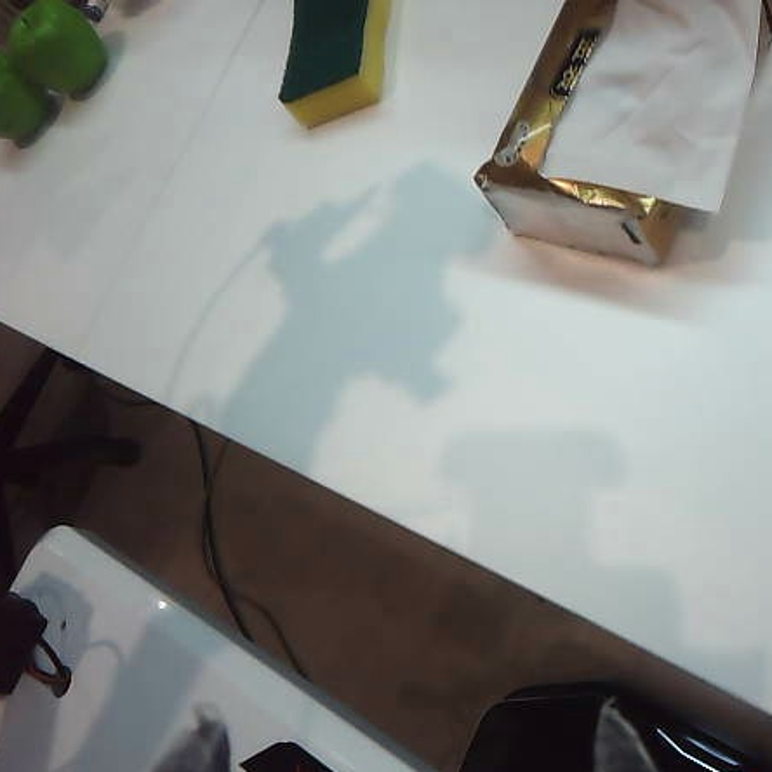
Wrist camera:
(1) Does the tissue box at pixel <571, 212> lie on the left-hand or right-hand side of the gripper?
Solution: Right for the tissue box at pixel <571, 212>.
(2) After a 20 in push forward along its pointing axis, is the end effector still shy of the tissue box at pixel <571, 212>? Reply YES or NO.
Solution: NO
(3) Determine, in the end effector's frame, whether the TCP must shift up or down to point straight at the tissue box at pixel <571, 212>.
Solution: Move the gripper down.
